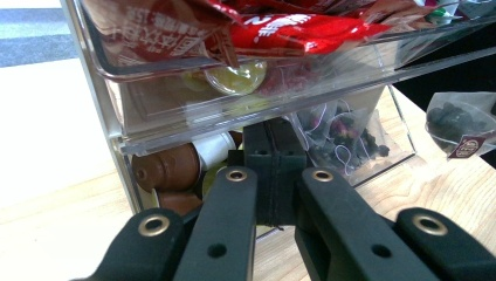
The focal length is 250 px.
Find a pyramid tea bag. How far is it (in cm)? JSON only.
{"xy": [454, 120], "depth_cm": 17.9}
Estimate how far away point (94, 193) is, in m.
0.244
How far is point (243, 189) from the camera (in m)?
0.072
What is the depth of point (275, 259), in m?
0.241
